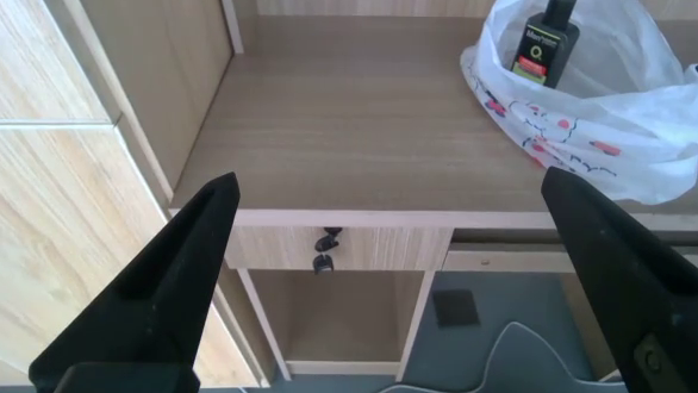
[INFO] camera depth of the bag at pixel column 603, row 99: 39.4 centimetres
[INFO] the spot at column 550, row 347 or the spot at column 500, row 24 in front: The spot at column 500, row 24
